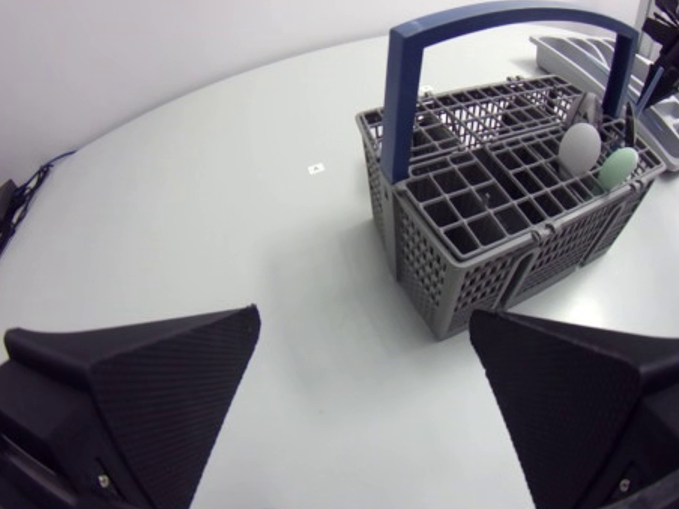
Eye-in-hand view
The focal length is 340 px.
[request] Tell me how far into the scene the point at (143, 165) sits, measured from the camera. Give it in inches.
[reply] approx. 18.3 inches
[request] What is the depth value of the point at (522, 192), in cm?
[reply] approx. 17.7 centimeters
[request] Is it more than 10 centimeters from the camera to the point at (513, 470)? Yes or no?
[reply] yes
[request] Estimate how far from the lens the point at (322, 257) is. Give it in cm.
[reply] approx. 31.9 centimeters
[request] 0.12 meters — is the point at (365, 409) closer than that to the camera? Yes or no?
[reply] no
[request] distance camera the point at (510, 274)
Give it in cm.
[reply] approx. 19.6 centimeters
